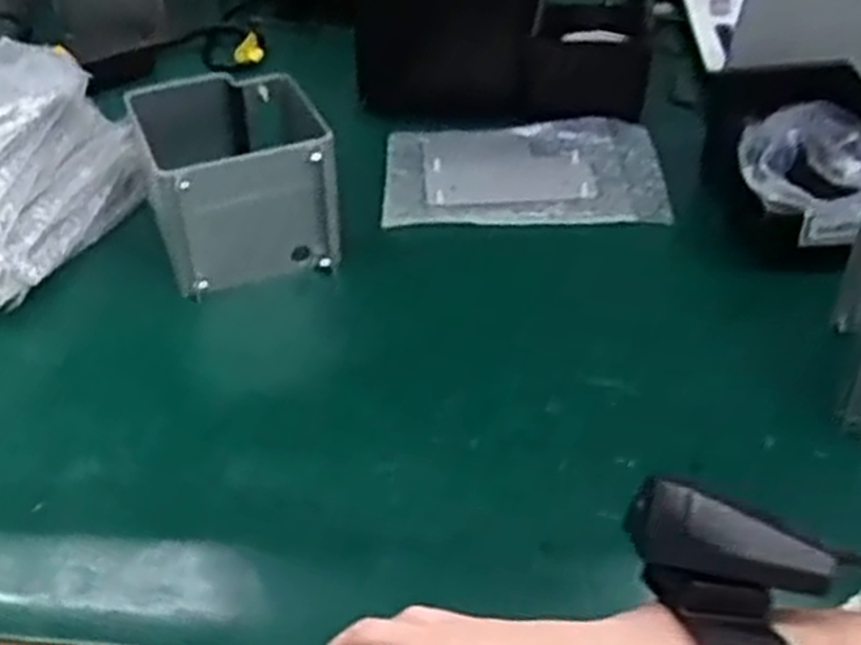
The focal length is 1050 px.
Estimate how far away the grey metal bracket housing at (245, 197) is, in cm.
80.3
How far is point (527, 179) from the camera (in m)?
0.879
